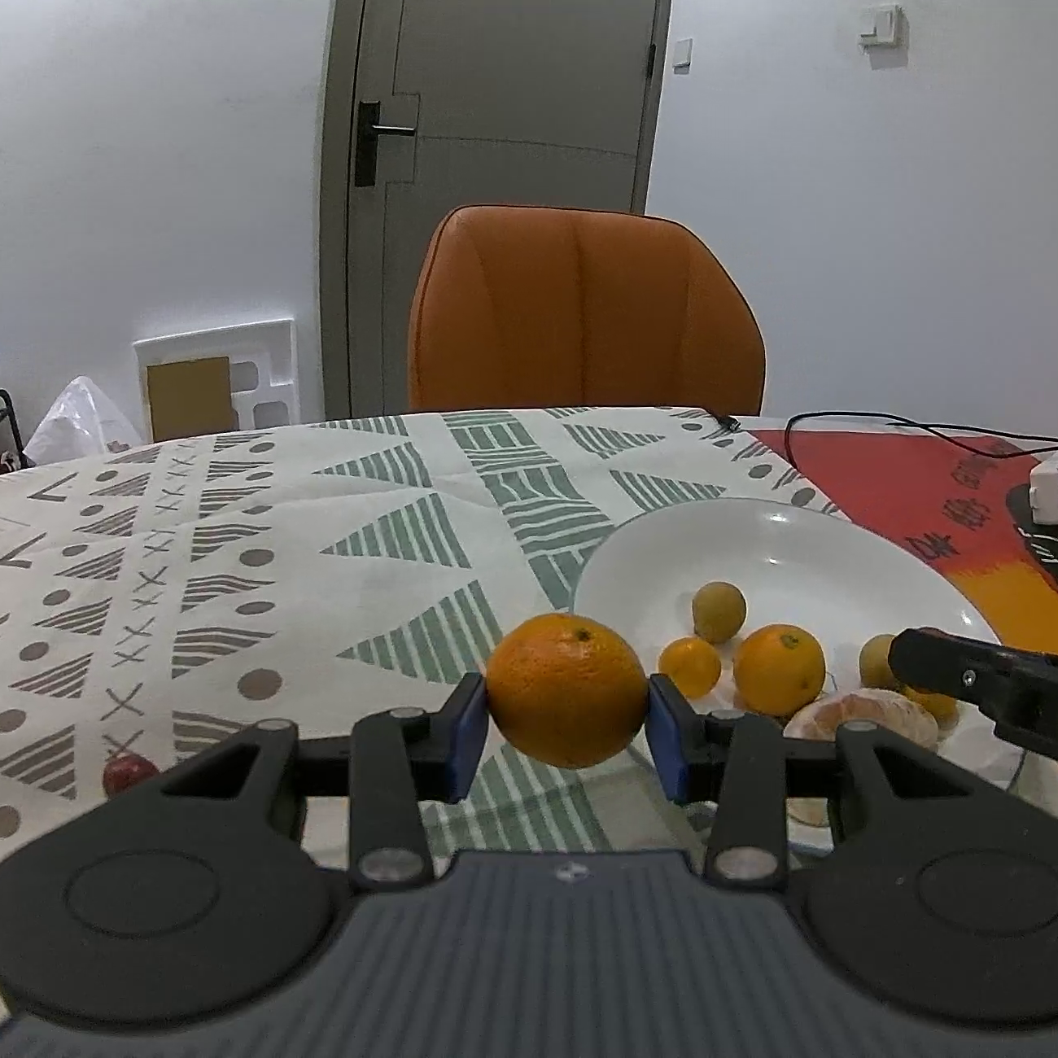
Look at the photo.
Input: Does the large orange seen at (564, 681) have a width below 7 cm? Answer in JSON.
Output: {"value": true}
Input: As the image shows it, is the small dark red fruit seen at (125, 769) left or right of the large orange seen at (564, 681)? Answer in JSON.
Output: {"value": "left"}
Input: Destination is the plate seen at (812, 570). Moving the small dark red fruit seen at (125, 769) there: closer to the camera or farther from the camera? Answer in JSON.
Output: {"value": "farther"}
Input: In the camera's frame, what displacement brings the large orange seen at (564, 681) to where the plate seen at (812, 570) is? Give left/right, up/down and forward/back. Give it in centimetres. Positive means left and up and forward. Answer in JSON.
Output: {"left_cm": -13.0, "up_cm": 1.6, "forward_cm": 17.2}
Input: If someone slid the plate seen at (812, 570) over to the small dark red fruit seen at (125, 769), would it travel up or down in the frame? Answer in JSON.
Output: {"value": "down"}
